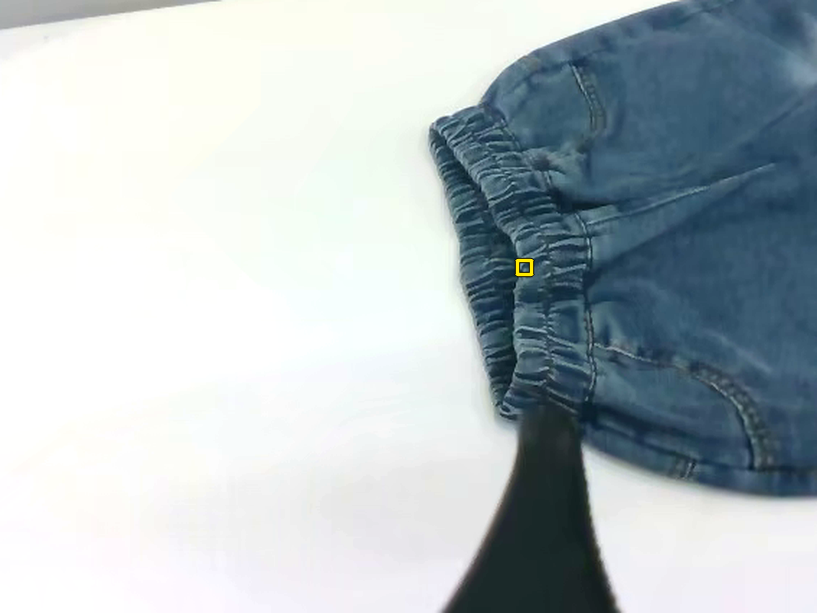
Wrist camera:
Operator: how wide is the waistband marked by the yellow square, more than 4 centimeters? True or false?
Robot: true
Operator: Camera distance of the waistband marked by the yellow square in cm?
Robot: approx. 50.8 centimeters
